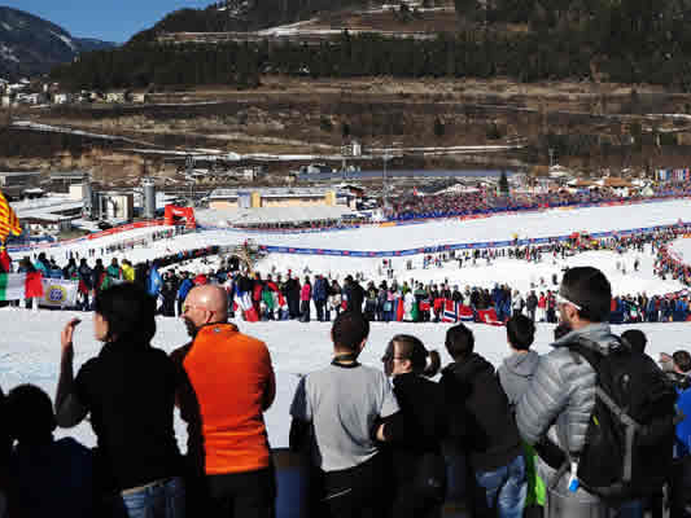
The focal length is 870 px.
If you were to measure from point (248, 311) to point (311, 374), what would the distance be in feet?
38.0

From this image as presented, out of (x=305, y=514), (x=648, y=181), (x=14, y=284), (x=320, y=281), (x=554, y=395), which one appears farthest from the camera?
(x=648, y=181)

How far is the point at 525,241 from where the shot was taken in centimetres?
4003

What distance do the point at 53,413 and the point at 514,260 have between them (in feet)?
106

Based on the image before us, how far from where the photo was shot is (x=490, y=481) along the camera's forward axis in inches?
176

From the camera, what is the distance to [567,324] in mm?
3529

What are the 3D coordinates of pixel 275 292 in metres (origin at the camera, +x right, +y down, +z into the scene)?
(-1.30, 0.62, 16.30)

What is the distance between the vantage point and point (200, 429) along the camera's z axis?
3620 millimetres

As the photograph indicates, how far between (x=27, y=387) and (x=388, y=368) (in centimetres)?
169

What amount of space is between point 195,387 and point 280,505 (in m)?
0.75

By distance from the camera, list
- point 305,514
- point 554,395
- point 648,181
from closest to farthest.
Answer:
point 554,395, point 305,514, point 648,181

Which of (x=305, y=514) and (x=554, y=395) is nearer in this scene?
(x=554, y=395)

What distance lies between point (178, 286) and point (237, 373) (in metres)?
12.9

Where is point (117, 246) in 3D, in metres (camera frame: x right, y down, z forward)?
(-8.72, -0.47, 33.81)

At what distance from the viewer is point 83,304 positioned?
15.3 m

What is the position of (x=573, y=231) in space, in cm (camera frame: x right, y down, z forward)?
(1312, -160, 4968)

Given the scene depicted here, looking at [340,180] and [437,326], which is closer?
[437,326]

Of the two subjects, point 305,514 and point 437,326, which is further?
point 437,326

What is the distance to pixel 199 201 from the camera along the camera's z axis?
61.7 metres

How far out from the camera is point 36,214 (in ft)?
157

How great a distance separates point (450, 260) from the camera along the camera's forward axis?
1383 inches

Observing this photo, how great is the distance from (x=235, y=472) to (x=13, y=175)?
8063cm

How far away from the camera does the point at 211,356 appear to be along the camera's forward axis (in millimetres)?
3605
